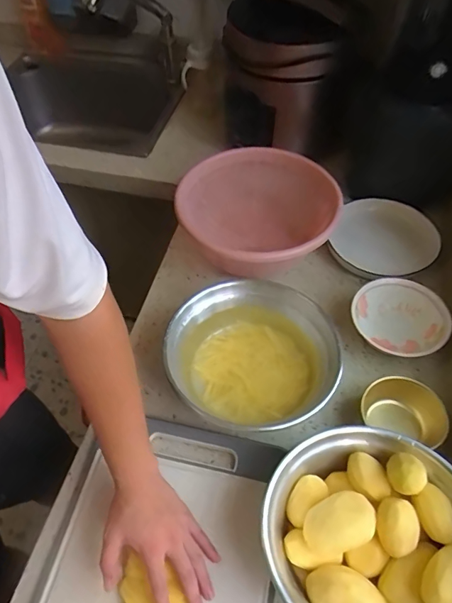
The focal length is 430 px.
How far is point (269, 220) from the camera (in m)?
0.751
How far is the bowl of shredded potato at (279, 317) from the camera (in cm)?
65.8
